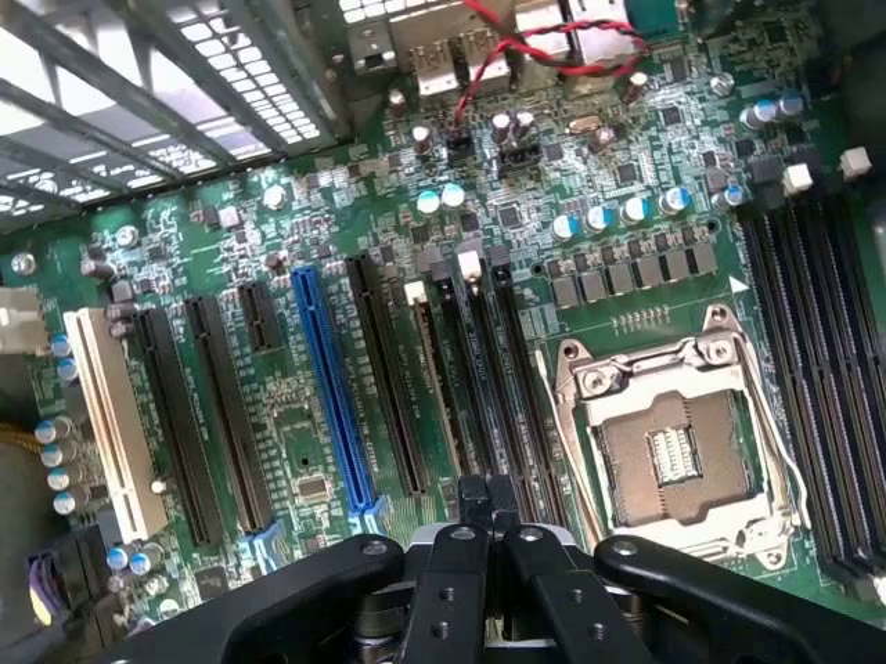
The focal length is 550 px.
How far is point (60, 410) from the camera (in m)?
0.207
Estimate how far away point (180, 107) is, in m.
0.151
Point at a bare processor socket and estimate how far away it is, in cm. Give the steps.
Pixel: (673, 454)
Edge pixels: (574, 478), (777, 429)
Apparent size = sqrt((777 - 574)^2 + (478 - 429)^2) = 209 px
Physical size ≈ 7.7 cm
Depth = focal length * physical size / apparent size = 550 * 7.7 / 209 = 20.3 cm
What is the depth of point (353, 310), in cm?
20.4
